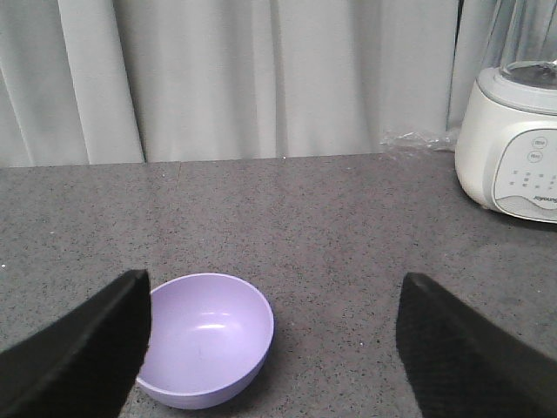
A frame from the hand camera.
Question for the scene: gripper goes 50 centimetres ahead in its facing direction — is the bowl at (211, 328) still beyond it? No
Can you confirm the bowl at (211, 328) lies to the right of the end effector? No
